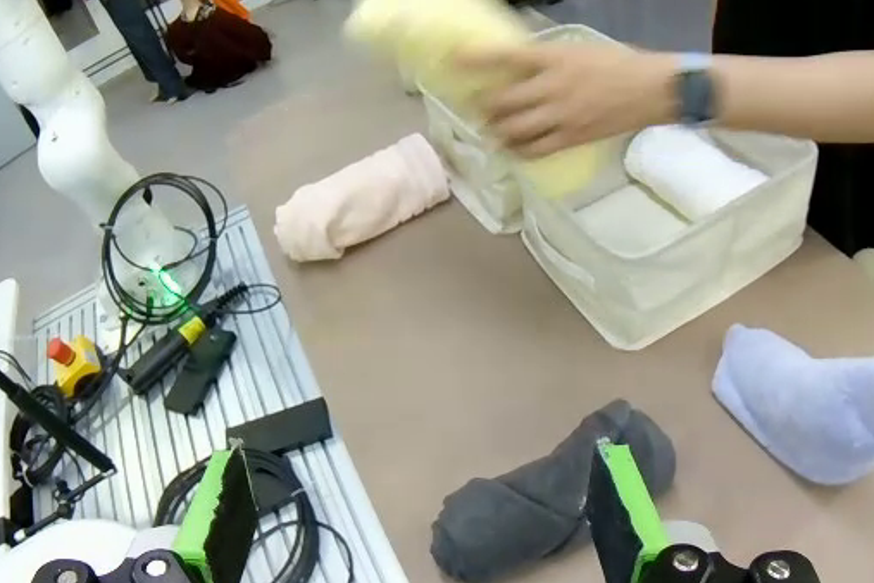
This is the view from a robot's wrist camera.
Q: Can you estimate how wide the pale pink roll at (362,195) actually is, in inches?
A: 3.7
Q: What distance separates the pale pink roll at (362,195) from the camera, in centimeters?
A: 76.6
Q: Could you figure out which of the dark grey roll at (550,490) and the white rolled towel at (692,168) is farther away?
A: white rolled towel
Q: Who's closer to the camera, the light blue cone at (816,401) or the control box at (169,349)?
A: light blue cone
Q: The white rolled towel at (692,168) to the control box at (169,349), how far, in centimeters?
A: 79.9
